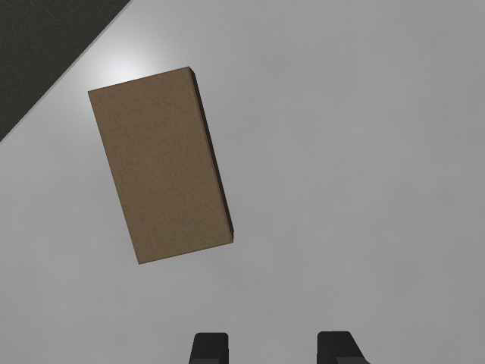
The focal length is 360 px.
What is the distance between the box at 163,164 and the point at 265,263, measured point to point? [inches] Roughly is fine. Reply in plain English.

A string stretched from the box at 163,164 to the point at 265,263 would measure 3 inches.

What is the distance between the point at 11,175 and the point at 319,54, measured point to point? [inches] Roughly is fine. Reply in plain English.

A string stretched from the point at 11,175 to the point at 319,54 would measure 6 inches.

What is the distance between the point at 64,83 and the point at 357,343, measured point to point? [inches] Roughly is fine. Reply in plain English.

A string stretched from the point at 64,83 to the point at 357,343 would measure 8 inches.

What is the distance between the point at 288,182 and the point at 147,317, measured point to point? [inches] Roughly is fine. Reply in plain English.

A string stretched from the point at 288,182 to the point at 147,317 would measure 4 inches.

Please tell me the depth of the point at 147,317 as seen from the camera. [inches] Roughly is fine. Reply in plain English.

The camera sees the point at 147,317 at a depth of 7 inches.

How far back from the lens is the point at 265,263? [inches] Roughly is fine. Reply in plain English.

Seen from the camera, the point at 265,263 lies at a depth of 7 inches.

